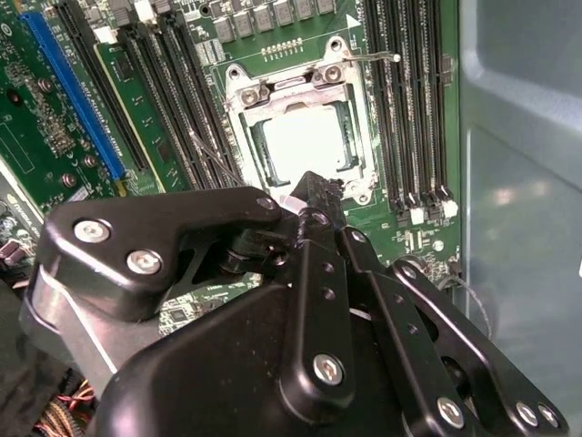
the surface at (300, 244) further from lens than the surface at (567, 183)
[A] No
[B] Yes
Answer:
A
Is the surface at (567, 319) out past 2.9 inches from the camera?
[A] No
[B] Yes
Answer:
B
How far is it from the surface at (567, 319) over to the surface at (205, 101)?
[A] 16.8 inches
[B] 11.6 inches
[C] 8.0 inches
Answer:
C
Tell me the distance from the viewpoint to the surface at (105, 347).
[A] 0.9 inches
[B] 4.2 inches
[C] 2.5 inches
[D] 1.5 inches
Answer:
C
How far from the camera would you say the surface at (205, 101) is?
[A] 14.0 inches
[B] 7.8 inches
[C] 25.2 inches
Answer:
B
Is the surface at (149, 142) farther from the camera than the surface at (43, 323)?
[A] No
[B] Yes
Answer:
B
